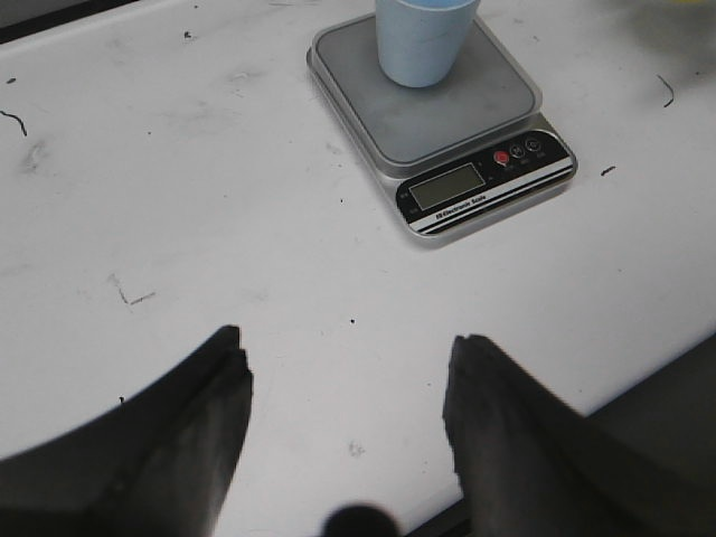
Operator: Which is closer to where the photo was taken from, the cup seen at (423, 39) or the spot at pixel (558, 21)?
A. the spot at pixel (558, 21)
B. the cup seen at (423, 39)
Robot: B
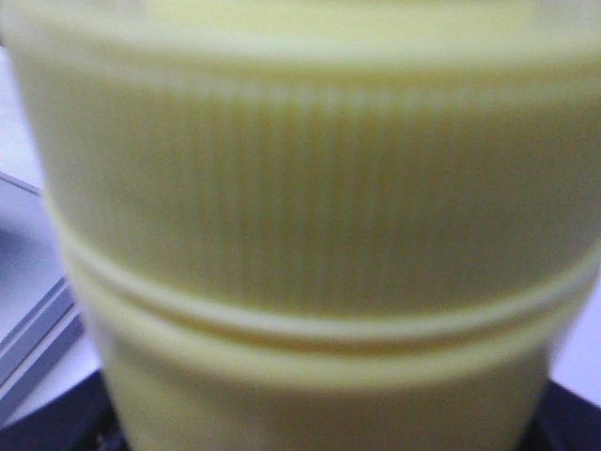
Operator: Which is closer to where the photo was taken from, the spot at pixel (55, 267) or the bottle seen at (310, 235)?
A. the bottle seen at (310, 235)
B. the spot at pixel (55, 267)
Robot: A
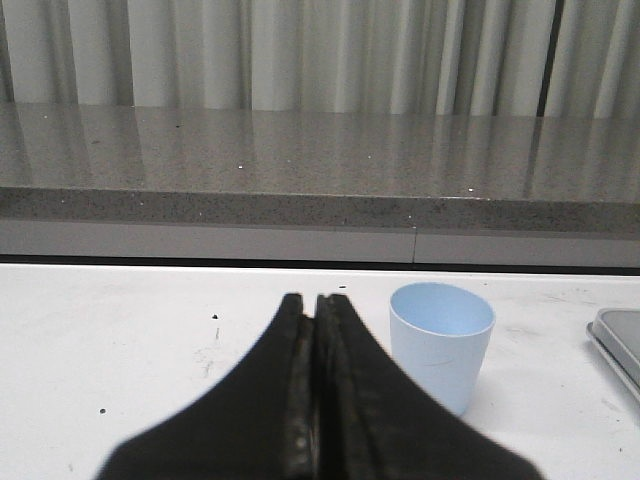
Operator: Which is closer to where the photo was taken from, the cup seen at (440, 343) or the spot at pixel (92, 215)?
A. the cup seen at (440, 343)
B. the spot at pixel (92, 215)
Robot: A
